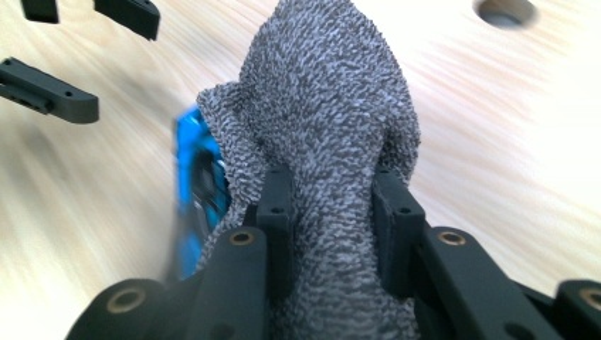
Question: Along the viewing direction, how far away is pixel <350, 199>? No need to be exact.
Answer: 7 centimetres

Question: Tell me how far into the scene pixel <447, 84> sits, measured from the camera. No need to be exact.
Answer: 24 centimetres

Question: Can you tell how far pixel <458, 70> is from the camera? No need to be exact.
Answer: 24 centimetres

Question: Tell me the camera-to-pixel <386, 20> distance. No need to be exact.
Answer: 28 centimetres

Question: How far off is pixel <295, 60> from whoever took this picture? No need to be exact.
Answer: 8 centimetres

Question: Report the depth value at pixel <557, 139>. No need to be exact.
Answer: 21 centimetres

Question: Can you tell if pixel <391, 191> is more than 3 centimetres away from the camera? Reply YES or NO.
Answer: YES

